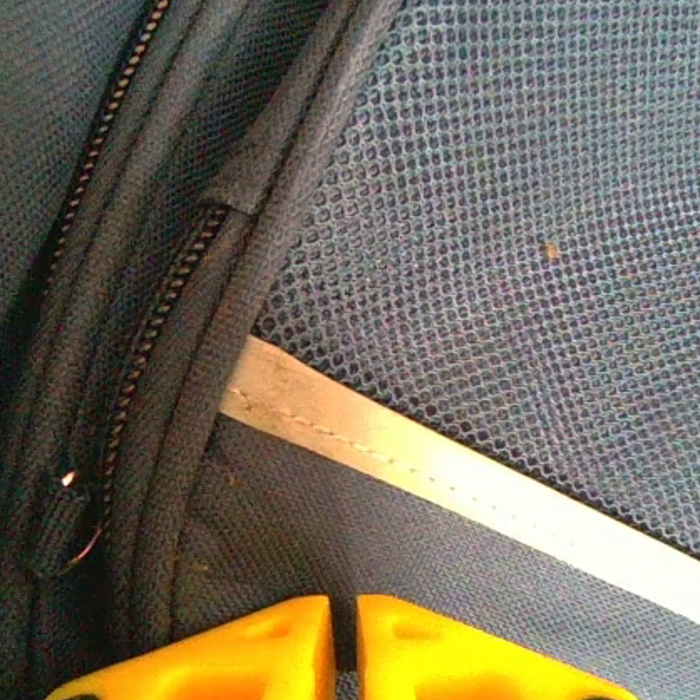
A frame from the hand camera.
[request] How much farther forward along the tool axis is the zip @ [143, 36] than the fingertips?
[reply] ~0.022 m
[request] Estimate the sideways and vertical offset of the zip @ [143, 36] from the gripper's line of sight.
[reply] 0.024 m left, 0.075 m up
